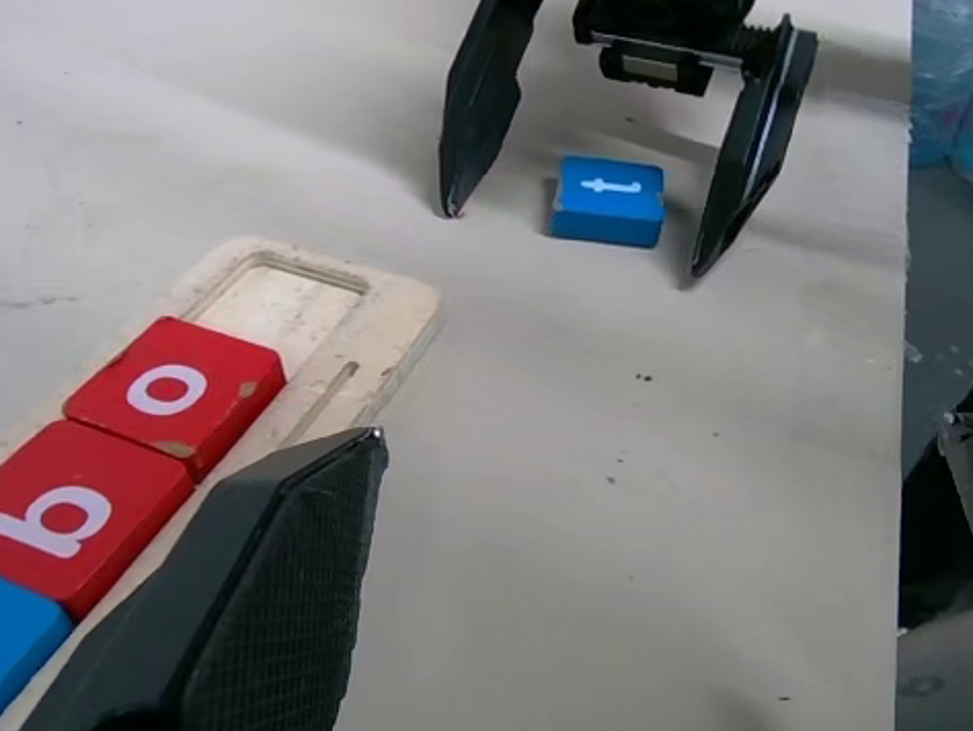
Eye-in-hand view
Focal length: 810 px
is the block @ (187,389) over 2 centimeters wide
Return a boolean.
True
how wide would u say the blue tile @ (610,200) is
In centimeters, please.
Somewhere near 3.0 centimeters.
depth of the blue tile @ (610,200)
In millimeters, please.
Approximately 226 millimeters.
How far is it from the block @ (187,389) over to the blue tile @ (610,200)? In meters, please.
0.120 meters
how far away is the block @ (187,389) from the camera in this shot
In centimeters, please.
I'd say 16.4 centimeters.
